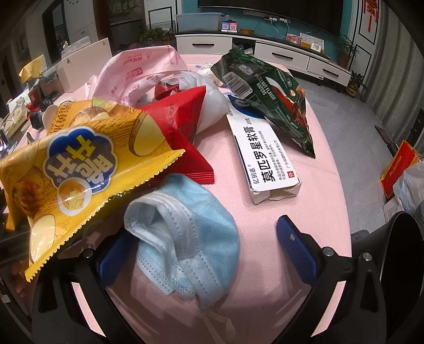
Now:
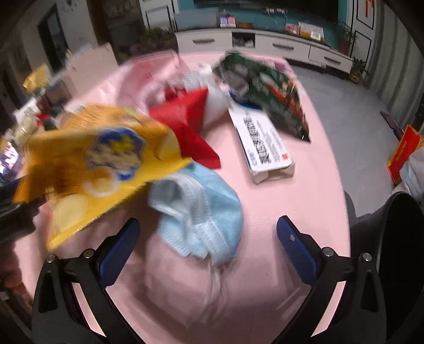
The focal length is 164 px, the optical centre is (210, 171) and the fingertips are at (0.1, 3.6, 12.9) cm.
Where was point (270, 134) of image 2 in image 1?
[273, 147]
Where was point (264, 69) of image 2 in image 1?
[271, 72]
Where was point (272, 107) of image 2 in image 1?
[276, 116]
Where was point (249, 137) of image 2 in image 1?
[250, 150]
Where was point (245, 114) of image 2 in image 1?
[246, 123]
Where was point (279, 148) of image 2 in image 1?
[284, 163]
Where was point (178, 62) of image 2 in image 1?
[174, 58]
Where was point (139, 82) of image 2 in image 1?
[127, 76]
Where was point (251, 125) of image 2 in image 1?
[253, 135]
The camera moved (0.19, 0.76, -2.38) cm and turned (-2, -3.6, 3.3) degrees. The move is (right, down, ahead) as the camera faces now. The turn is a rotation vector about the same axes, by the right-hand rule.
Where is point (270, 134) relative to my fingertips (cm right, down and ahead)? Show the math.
Same point in image 1: (273, 147)
Lens distortion: small
Without the rotation = (273, 147) rotated by (2, 3.6, -3.3) degrees = (284, 136)
Parallax in x = 284 − 270 = 14 px
Pixels from centre = 284 − 210 = 74 px
Depth = (focal length × move right − pixels from centre × move ahead) ÷ parallax = (164 × 0.19 − 74 × (-2.38)) ÷ 14 = (31.16 − (-176.12)) ÷ 14 = 207.28 ÷ 14 = 14.8 cm
Right of the camera ≈ 5.8 cm
Down from the camera ≈ -3.6 cm
From the fingertips = (right, down, depth) − fingertips = (5.8, -3.6, 14.8) − (0.1, 3.6, 12.9) = (5.7, -7.2, 1.9) cm
Is that point where the fingertips would close? no
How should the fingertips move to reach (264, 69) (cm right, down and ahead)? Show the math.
Same point in image 1: (271, 72)
Lens distortion: large, but it mostly cancels out here
Without the rotation = (271, 72) rotated by (2, 3.6, -3.3) degrees = (278, 58)
Parallax in x = 278 − 264 = 14 px
Pixels from centre = 278 − 210 = 68 px
Depth = (focal length × move right − pixels from centre × move ahead) ÷ parallax = (164 × 0.19 − 68 × (-2.38)) ÷ 14 = (31.16 − (-161.84)) ÷ 14 = 193 ÷ 14 = 13.8 cm
Right of the camera ≈ 5.6 cm
Down from the camera ≈ -10.6 cm
From the fingertips = (right, down, depth) − fingertips = (5.6, -10.6, 13.8) − (0.1, 3.6, 12.9) = (5.5, -14.2, 0.9) cm
Is that point where the fingertips would close? no
